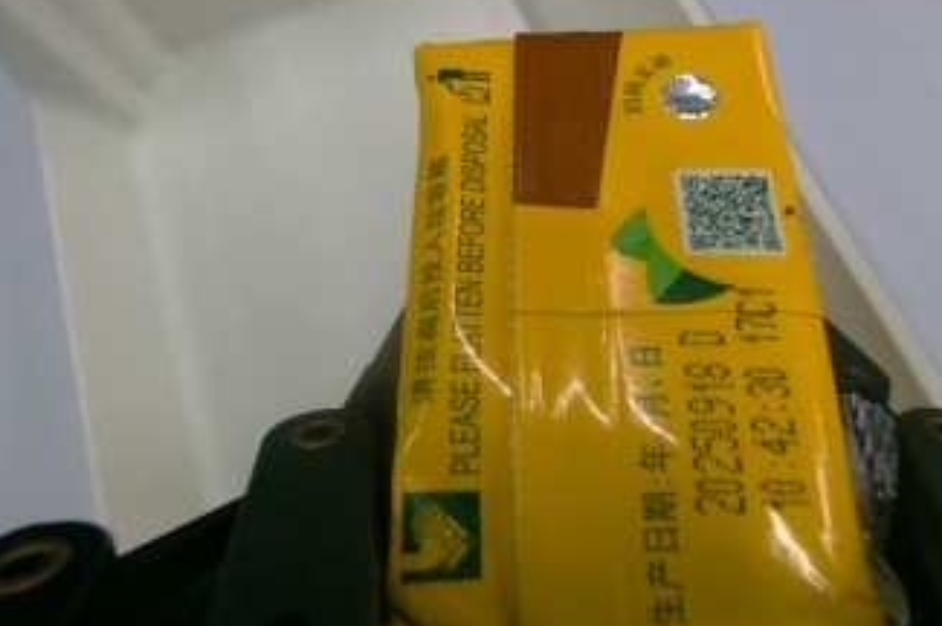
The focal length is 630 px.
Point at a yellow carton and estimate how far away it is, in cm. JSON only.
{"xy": [627, 520], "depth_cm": 6.4}
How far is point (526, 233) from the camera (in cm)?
7.6
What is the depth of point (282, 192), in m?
0.241
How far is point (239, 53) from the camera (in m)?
0.261
